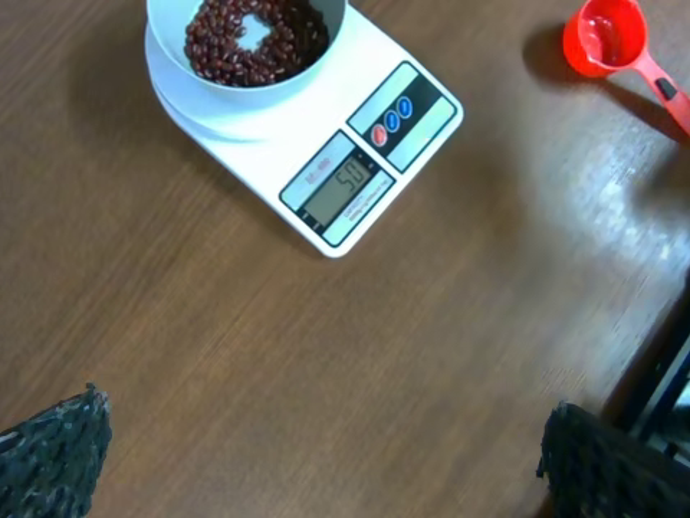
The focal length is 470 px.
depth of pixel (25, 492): 6.9 cm.
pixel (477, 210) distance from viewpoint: 35.5 cm.
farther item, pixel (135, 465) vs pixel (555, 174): Pixel (555, 174).
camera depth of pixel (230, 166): 32.3 cm.
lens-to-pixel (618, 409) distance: 34.1 cm.
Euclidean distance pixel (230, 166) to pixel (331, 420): 19.0 cm.
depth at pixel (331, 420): 32.4 cm.
